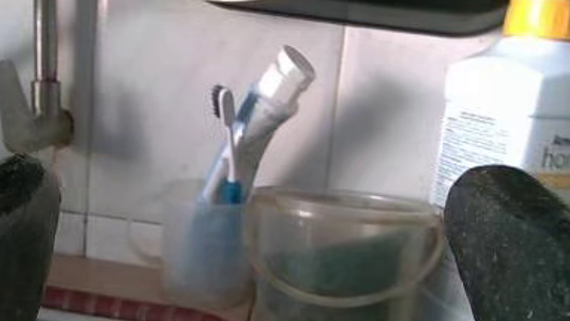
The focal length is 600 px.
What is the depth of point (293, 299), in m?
0.354
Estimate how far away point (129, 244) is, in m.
0.491
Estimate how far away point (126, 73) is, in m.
0.466
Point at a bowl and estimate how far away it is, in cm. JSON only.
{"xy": [342, 259], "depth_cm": 34.5}
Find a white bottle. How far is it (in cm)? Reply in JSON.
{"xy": [530, 103], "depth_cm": 32.4}
